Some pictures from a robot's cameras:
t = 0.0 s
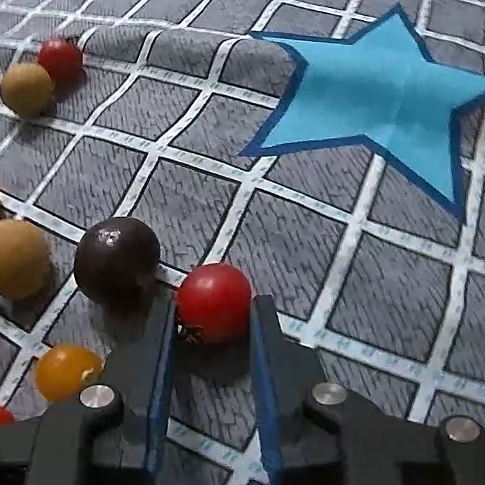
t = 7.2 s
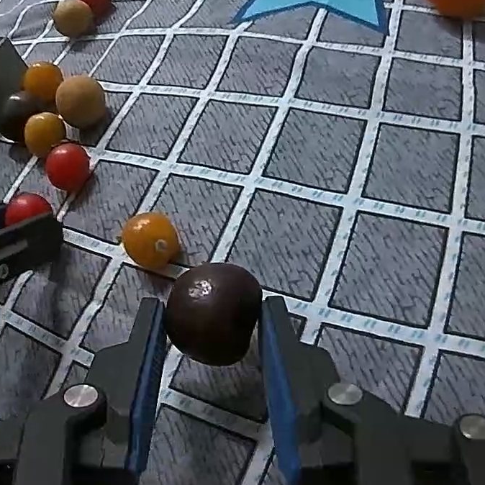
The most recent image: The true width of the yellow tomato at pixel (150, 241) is 2 cm.
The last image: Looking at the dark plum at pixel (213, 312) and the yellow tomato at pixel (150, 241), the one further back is the yellow tomato.
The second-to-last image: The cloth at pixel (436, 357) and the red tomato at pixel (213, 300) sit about 7 cm from each other.
